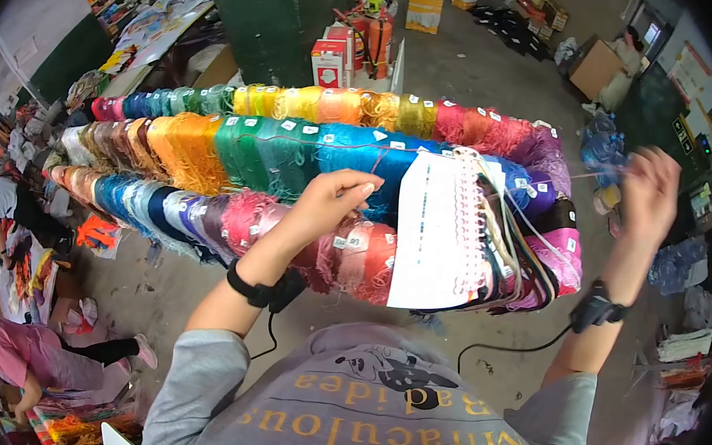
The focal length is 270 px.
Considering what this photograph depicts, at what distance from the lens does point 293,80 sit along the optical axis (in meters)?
1.168

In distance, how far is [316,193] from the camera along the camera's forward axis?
1.015 ft

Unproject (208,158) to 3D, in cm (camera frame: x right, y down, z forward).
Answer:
(-37.4, -16.5, 58.7)

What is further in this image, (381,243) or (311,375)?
(381,243)

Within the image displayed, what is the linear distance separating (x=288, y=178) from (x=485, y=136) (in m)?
0.532

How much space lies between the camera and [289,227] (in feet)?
0.970

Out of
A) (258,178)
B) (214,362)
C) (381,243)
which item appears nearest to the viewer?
(214,362)

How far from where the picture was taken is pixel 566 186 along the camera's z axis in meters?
0.495

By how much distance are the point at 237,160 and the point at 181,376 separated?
48.8 cm

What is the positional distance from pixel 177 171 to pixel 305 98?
0.426 meters

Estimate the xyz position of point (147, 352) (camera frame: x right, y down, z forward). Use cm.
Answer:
(-130.5, 82.5, 112.9)

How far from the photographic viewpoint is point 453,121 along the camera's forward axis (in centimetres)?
62.9

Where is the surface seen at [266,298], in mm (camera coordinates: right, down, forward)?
(-118, 101, 328)

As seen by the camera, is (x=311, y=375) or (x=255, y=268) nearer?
(x=311, y=375)

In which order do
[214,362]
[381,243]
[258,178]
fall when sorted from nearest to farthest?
[214,362], [381,243], [258,178]

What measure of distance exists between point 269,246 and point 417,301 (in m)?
0.289

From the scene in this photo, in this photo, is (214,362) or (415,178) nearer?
(214,362)

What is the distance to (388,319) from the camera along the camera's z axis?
1398mm

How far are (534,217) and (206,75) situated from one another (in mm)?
2077

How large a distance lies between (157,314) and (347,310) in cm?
120.5

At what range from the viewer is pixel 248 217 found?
0.499 m

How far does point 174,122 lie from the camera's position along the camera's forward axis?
1.722ft

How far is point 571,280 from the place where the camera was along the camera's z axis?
0.424m
